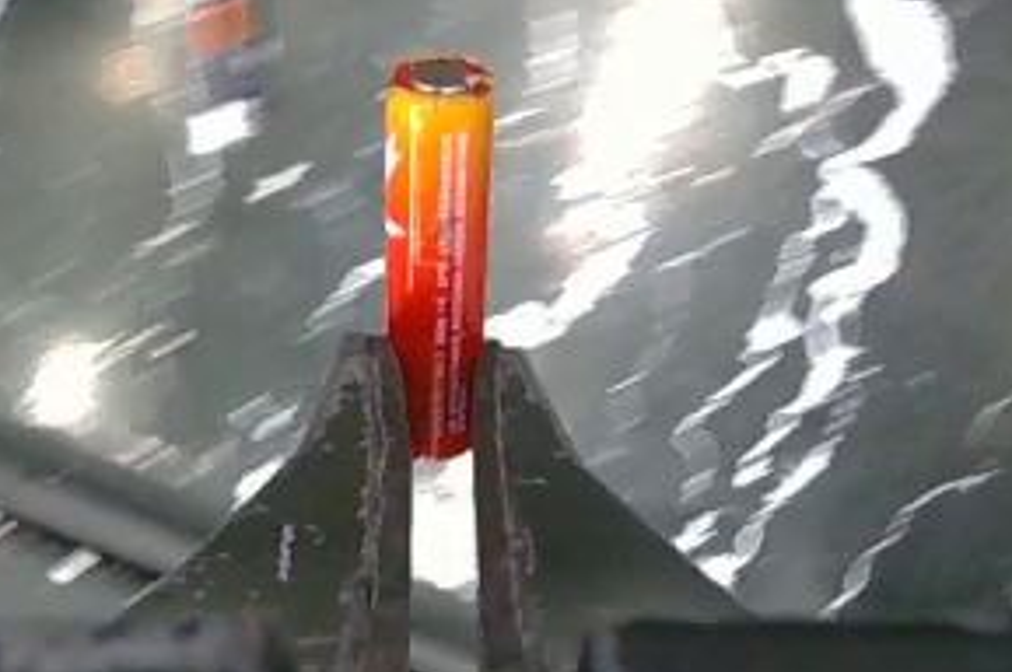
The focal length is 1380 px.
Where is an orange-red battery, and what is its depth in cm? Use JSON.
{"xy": [439, 99], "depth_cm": 12.1}
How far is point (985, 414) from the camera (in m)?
0.301
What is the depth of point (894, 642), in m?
0.034
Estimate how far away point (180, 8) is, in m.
0.297
